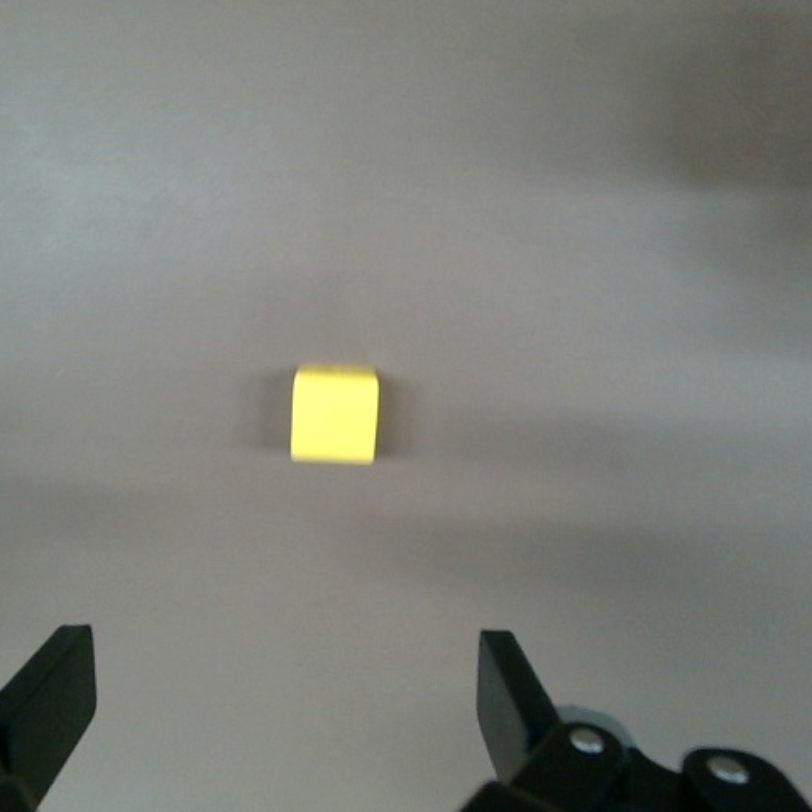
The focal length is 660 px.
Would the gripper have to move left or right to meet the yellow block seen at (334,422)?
Right.

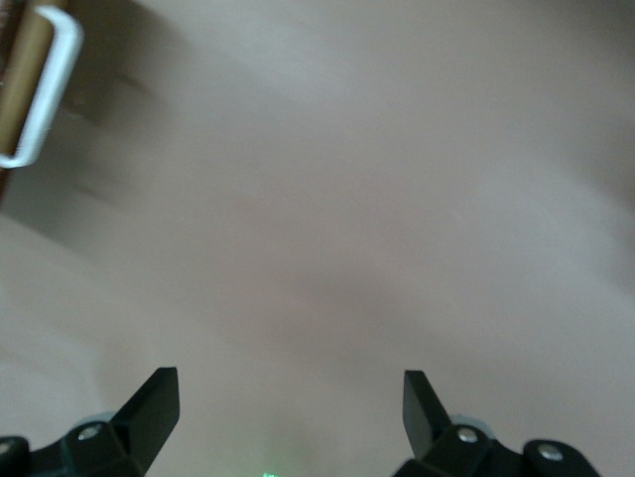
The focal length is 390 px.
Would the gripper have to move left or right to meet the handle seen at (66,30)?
Left.

